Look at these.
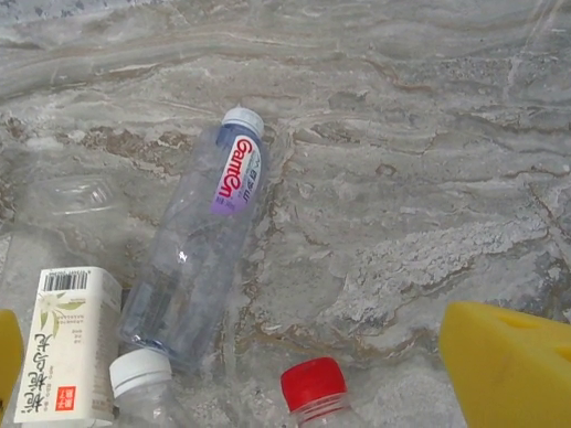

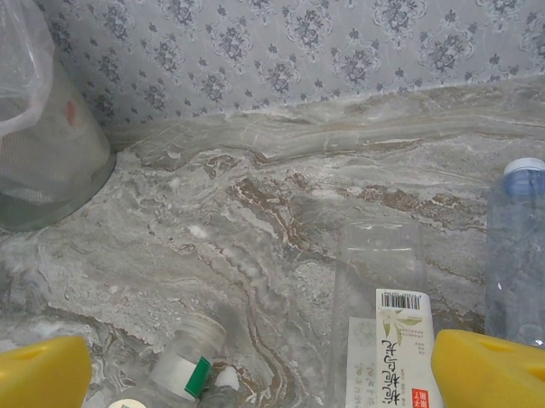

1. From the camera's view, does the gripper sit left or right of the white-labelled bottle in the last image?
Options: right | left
right
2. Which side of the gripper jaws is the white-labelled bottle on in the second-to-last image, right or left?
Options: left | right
left
